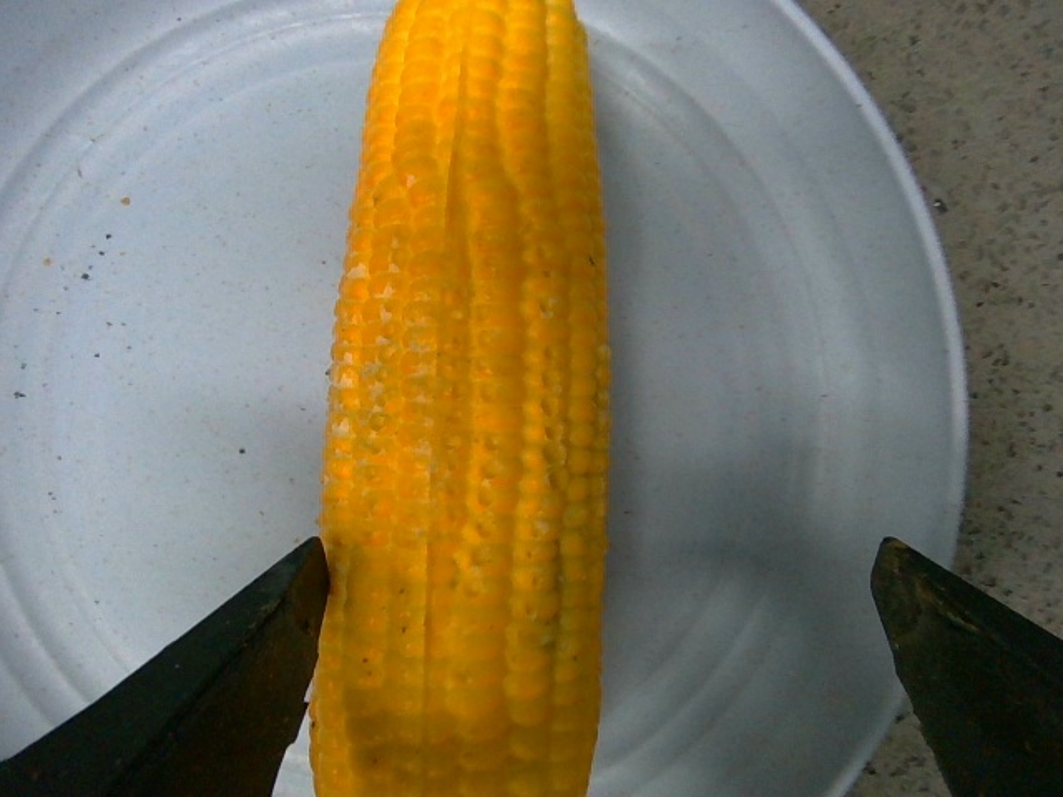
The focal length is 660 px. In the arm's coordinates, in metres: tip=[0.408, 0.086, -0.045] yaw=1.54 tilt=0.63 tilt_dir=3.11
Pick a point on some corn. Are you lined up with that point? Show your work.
Corn: pixel (475, 415)
Where the gripper would land if it went straight down: (584, 554)
Error right in the picture ≈ -0.017 m
Error up in the picture ≈ 0.020 m
Picture right, in the arm's axes = (cos(yaw), sin(yaw)) = (cos(1.54), sin(1.54)) = (0.031, 1.000)
Picture up, in the arm's axes = (-sin(yaw), cos(yaw)) = (-1.000, 0.031)
Move = error right * picture right + error up * picture up = -0.017 * (0.031, 1.000) + 0.020 * (-1.000, 0.031) = (-0.021, -0.016) m
New position = tip + move = (0.408, 0.086) + (-0.021, -0.016) = (0.387, 0.070) m
Distance to move = sqrt((-0.021)^2 + (-0.016)^2) = 0.026 m
Lined up (within 0.02 m)? 0.026 >= 0.02, so no
